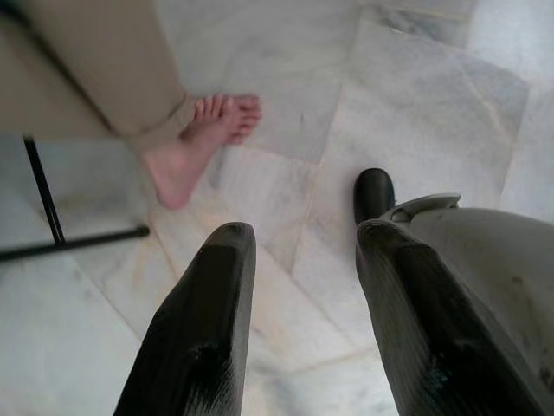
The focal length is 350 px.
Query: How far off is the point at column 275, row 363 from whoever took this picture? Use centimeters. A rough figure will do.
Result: 66 cm
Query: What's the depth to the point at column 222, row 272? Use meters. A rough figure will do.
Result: 0.07 m
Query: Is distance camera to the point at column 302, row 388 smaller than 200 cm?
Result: Yes
